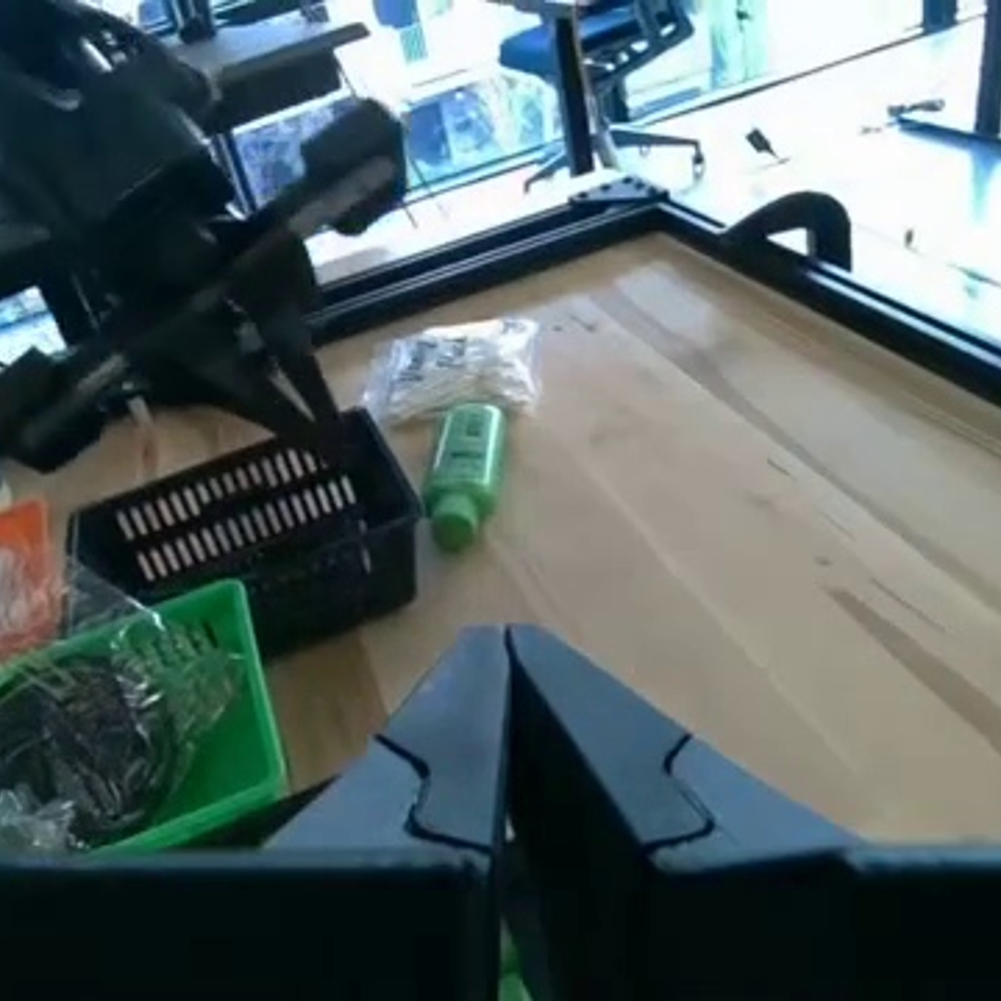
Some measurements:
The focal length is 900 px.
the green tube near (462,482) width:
3.6 cm
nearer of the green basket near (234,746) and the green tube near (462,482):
the green basket
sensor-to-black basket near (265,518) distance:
46.3 cm
